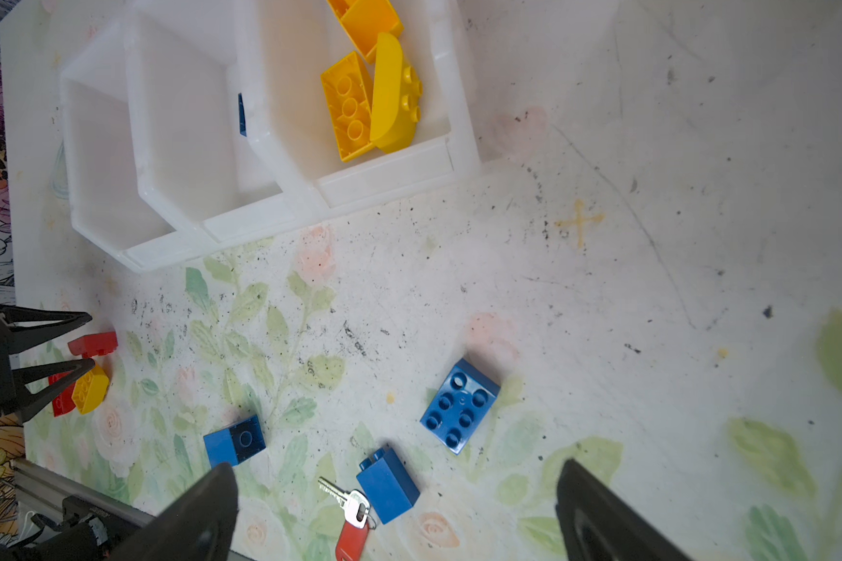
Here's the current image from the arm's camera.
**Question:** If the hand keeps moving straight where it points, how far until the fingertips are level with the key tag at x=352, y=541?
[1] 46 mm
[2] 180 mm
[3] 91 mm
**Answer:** 3

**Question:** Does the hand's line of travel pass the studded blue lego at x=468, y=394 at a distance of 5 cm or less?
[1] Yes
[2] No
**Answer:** 2

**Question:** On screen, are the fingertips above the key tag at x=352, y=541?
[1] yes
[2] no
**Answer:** 1

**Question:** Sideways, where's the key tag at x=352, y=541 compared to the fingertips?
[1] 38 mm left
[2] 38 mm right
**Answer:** 1

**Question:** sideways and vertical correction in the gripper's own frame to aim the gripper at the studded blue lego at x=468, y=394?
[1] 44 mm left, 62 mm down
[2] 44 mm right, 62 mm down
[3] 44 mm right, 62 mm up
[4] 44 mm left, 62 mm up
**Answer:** 2

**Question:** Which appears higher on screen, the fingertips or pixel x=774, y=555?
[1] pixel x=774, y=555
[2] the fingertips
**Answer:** 2

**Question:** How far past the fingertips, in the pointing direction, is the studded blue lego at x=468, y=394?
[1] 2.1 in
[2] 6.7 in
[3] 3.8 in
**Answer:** 3

